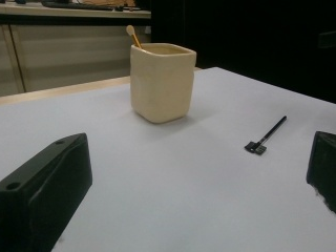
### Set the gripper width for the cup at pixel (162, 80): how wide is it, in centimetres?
Around 9.8 cm.

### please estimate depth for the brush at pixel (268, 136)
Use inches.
Around 14.2 in.

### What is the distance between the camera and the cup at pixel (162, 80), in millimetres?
Around 324 mm.

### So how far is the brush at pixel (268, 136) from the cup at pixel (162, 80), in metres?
Around 0.188 m.

